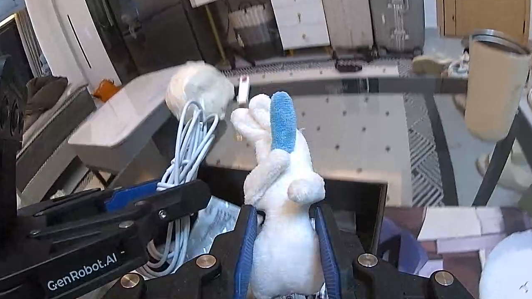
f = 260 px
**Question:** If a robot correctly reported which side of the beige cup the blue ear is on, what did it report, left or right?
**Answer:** left

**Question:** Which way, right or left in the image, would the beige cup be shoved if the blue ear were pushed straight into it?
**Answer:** right

